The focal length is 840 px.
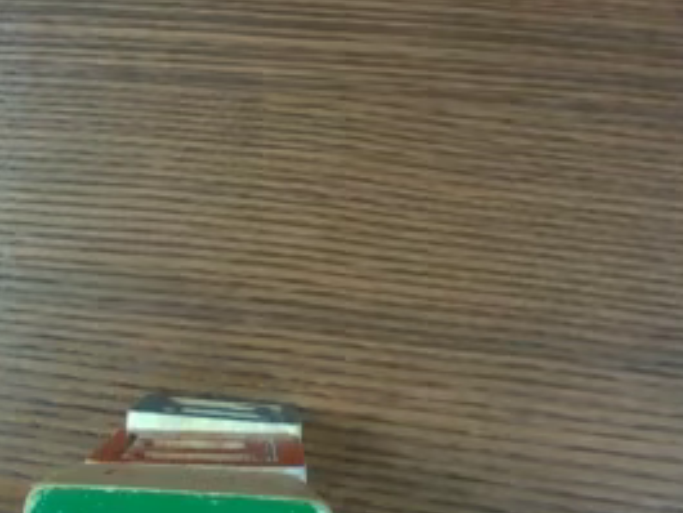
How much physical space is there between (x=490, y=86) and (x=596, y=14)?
0.025 meters

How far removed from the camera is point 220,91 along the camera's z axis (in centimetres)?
17.6

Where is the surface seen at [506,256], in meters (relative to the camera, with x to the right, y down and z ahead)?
(0.032, 0.000, 0.178)

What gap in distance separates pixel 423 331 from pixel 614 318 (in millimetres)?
37

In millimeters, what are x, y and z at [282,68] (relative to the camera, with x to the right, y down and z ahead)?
(-13, -39, 177)

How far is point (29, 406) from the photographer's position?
16.6 cm

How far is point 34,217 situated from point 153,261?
2.7cm

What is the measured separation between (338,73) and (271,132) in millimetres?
18

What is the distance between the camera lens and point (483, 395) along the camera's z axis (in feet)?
0.575

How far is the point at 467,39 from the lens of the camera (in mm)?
181

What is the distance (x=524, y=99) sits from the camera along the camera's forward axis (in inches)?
7.14

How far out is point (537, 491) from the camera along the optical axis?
0.573 ft

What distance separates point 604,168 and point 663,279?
0.081 feet

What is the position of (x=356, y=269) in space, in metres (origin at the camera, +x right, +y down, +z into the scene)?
(0.002, 0.003, 0.175)

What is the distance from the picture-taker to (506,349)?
177mm

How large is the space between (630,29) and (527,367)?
0.232 feet

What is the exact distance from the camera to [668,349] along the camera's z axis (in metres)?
0.180

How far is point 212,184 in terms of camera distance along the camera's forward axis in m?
0.174
